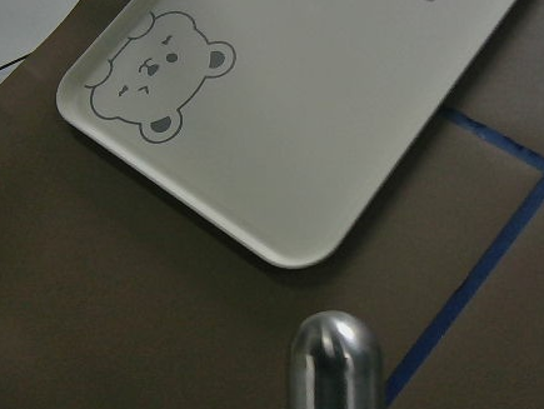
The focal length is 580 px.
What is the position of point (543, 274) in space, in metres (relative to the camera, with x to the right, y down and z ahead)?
(0.162, 0.042, 0.343)

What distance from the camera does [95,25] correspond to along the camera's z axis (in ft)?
1.632

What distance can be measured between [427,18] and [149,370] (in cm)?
31.4

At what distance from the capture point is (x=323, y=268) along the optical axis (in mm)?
378

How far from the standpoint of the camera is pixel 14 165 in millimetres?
468

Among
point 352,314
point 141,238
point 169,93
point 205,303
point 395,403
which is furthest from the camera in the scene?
point 169,93

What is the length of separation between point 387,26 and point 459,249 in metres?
0.176

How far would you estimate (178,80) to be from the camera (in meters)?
0.455

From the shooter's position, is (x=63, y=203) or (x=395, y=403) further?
(x=63, y=203)

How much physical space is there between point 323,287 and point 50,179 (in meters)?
0.230

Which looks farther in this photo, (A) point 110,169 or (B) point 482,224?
(A) point 110,169

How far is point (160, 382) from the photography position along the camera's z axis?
380mm

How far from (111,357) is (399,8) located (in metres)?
0.322

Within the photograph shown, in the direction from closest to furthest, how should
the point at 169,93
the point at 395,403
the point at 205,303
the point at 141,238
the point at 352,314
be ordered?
the point at 395,403, the point at 352,314, the point at 205,303, the point at 141,238, the point at 169,93

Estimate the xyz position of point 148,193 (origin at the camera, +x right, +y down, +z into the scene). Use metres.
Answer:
(-0.090, -0.008, 0.429)

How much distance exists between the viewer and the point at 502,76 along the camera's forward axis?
15.41 inches

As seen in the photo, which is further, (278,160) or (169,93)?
(169,93)

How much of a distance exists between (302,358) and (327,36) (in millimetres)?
339

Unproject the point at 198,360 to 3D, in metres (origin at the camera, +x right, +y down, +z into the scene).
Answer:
(-0.047, 0.100, 0.379)

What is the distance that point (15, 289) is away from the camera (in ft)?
1.410

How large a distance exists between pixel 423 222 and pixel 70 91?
29.7 centimetres

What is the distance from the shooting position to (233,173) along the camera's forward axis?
416 millimetres

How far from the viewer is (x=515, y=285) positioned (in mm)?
345
